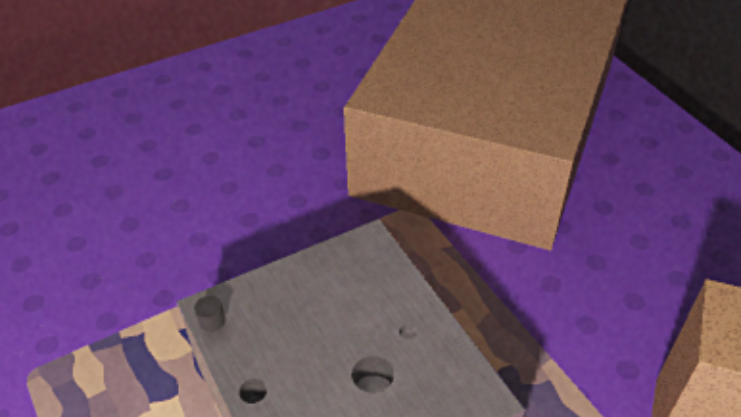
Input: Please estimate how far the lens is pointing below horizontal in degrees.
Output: 46°
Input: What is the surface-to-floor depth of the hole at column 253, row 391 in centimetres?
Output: 2 cm
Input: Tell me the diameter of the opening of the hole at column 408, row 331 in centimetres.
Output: 1 cm
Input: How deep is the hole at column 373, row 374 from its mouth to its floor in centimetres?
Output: 2 cm
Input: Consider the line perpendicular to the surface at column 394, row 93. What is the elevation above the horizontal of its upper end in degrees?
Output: 90°
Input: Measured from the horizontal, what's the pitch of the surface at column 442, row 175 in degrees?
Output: 90°
